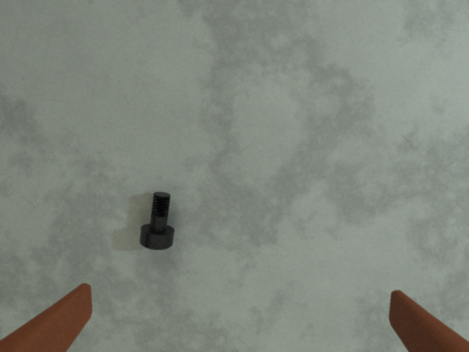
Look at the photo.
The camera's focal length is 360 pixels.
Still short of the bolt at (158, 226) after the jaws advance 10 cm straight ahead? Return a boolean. true
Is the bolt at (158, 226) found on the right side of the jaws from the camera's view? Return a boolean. false
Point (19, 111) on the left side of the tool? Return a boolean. true
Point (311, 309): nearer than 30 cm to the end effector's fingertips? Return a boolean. true
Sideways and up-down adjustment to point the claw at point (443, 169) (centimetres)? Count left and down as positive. -13.9, -2.1
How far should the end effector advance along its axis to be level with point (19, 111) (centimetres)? 14.0
